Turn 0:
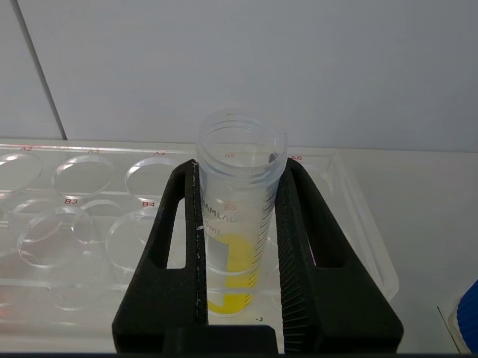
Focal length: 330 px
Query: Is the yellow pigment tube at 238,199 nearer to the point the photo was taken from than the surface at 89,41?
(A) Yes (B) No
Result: A
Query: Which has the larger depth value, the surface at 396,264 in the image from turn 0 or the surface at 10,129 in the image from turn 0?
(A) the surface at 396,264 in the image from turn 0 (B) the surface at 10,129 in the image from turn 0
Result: B
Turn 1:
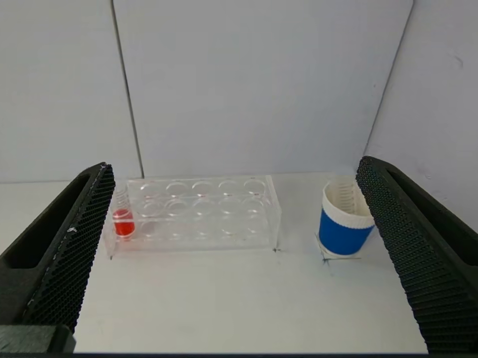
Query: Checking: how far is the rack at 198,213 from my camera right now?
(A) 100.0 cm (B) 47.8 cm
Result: B
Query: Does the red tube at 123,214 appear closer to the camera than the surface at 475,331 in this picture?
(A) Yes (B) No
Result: B
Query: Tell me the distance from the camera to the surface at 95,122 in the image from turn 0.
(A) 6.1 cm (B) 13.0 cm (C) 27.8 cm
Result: C
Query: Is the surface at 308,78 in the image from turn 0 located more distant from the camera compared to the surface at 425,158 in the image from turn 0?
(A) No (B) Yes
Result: A
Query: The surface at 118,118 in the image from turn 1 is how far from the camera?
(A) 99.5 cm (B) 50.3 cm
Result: B
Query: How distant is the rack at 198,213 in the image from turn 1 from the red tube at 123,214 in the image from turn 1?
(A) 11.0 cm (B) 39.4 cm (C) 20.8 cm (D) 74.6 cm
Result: A
